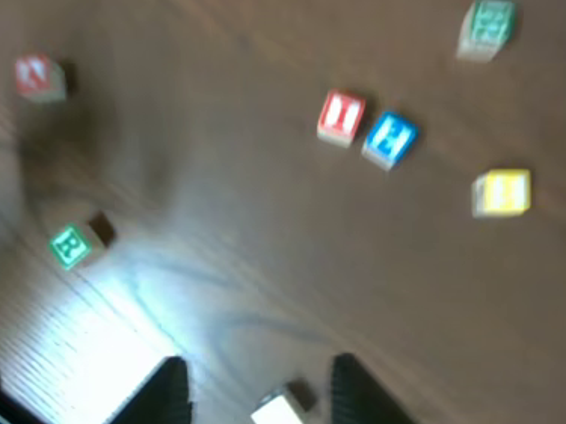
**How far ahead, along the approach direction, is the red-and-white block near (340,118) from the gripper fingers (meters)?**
approx. 0.319 m

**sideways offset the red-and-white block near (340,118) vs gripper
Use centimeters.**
6.7 cm to the right

